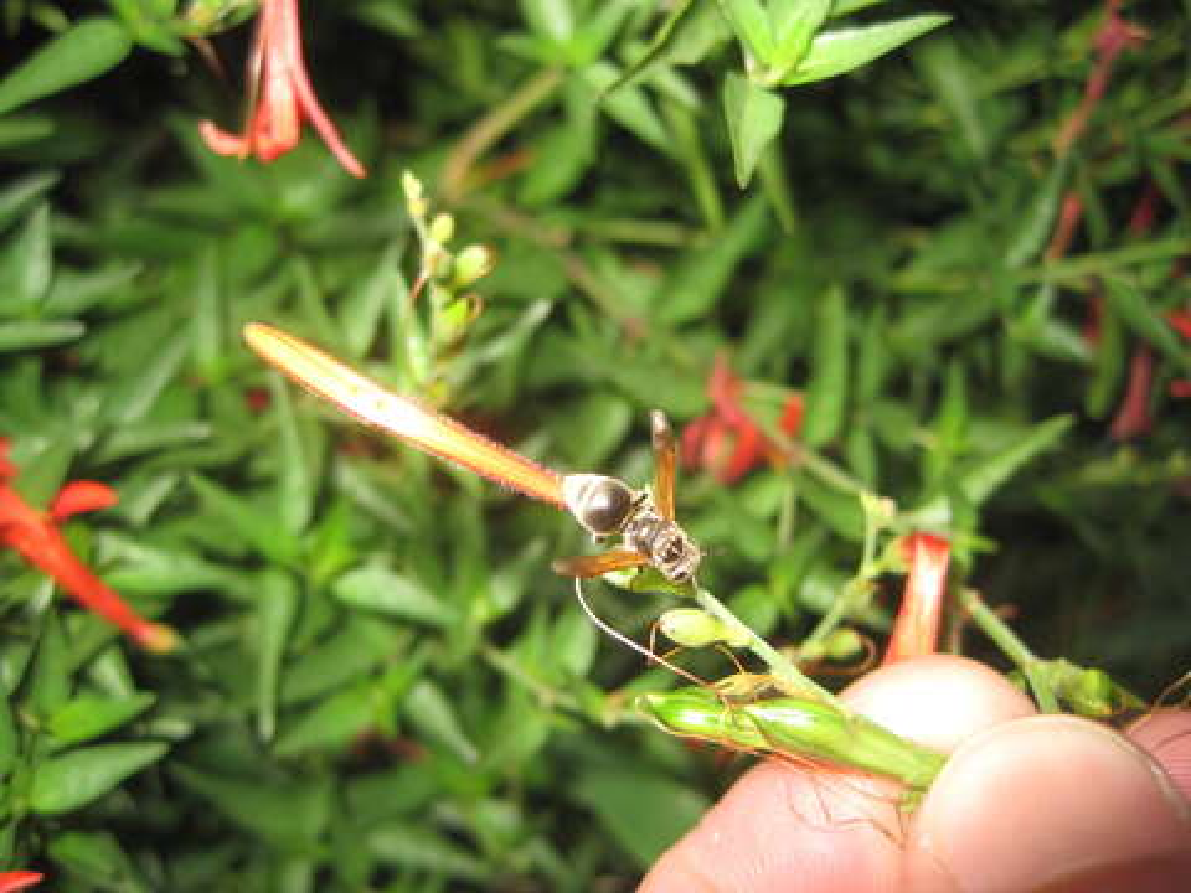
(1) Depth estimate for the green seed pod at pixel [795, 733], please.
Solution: 15 cm
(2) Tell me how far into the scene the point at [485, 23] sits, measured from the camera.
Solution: 24 cm
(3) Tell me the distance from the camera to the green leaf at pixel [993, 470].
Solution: 19 cm
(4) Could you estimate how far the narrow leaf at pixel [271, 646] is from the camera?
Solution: 18 cm
